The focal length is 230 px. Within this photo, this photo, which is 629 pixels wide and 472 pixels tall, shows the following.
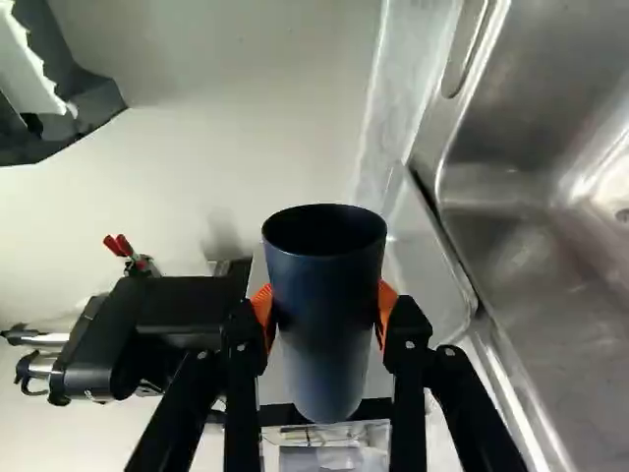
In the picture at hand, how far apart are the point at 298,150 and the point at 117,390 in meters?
0.563

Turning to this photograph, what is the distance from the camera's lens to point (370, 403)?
37.2cm

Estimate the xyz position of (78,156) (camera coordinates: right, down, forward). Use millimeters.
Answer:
(-515, -185, 478)

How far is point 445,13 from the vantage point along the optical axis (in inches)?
12.43

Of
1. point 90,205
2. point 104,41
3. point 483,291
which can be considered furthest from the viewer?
point 90,205

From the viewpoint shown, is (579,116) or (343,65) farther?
(343,65)

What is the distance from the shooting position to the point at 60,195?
54.2 centimetres

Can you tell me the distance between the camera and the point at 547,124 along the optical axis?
0.297 metres

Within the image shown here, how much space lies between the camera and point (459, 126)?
31.3 centimetres

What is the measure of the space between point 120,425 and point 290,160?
120.8 cm

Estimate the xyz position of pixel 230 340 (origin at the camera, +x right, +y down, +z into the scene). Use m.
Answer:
(-0.047, 0.049, 0.119)

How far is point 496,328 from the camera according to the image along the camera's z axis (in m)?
0.247

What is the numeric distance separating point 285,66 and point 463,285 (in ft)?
1.382

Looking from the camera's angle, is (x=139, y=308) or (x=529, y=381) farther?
(x=139, y=308)

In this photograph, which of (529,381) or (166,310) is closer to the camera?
(529,381)

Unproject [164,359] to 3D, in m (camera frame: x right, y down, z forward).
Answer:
(-0.379, 0.273, 0.554)

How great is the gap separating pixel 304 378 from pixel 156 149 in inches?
21.18

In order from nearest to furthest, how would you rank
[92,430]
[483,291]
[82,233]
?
[483,291]
[82,233]
[92,430]

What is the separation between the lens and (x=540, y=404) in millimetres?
197

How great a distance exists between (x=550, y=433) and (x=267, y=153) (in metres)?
0.551

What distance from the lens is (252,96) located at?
41.3cm

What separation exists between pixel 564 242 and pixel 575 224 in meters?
0.037

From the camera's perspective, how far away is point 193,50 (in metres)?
0.360
